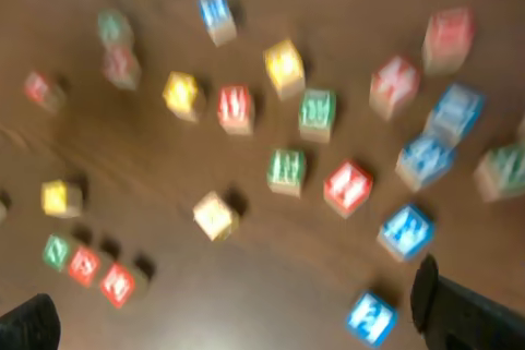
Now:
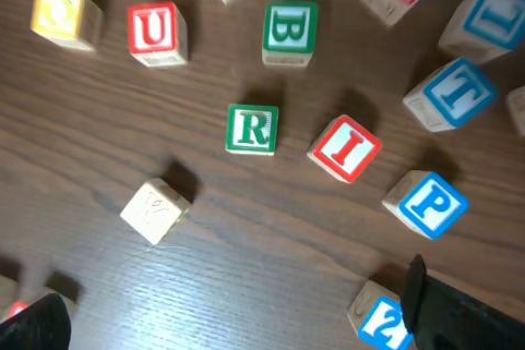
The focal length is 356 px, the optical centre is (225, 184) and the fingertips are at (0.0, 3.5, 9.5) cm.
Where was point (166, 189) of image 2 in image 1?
[225, 203]
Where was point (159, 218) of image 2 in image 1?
[220, 219]
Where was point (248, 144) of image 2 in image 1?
[281, 178]
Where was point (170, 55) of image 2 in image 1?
[243, 126]
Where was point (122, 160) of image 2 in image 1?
[199, 185]
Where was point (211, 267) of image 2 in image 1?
[249, 265]
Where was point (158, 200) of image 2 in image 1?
[219, 207]
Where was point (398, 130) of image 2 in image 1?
[391, 186]
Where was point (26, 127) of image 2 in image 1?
[145, 160]
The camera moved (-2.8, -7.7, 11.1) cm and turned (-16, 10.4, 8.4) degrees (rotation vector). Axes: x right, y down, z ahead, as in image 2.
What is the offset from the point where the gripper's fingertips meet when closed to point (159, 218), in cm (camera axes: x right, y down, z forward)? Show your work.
In image 1: (220, 219)
Lens distortion: small
Without the rotation = (220, 219) rotated by (16, -10.4, -8.4) degrees = (152, 124)
Disparity in y = 124 - 218 = -94 px
Pixels from centre = 124 - 184 = -60 px
Depth = (focal length * move down - pixels from centre * move ahead) / disparity = (356 * (-7.7) - (-60) * 11.1) / (-94) = (-2741.2 - (-666)) / (-94) = -2075.2 / (-94) = 22.1 cm
Right of the camera = (x - centre x) * depth / focal length = (159 - 225) * 22.1 / 356 = -4.1 cm
Down from the camera = (y - centre y) * depth / focal length = (218 - 184) * 22.1 / 356 = 2.1 cm
Offset = (right, down, depth) - fingertips = (-4.1, 2.1, 22.1) - (0.0, 3.5, 9.5) = (-4.1, -1.4, 12.6) cm
Would closing now pinch that exact spot? no
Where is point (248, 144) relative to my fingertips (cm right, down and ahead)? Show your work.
In image 1: (281, 178)
Lens distortion: small
Without the rotation = (281, 178) rotated by (16, -10.4, -8.4) degrees = (208, 72)
Disparity in y = 72 - 144 = -72 px
Pixels from centre = 72 - 184 = -112 px
Depth = (focal length * move down - pixels from centre * move ahead) / disparity = (356 * (-7.7) - (-112) * 11.1) / (-72) = (-2741.2 - (-1243.2)) / (-72) = -1498 / (-72) = 20.8 cm
Right of the camera = (x - centre x) * depth / focal length = (248 - 225) * 20.8 / 356 = 1.3 cm
Down from the camera = (y - centre y) * depth / focal length = (144 - 184) * 20.8 / 356 = -2.3 cm
Offset = (right, down, depth) - fingertips = (1.3, -2.3, 20.8) - (0.0, 3.5, 9.5) = (1.3, -5.8, 11.3) cm
Would closing now pinch that exact spot? no
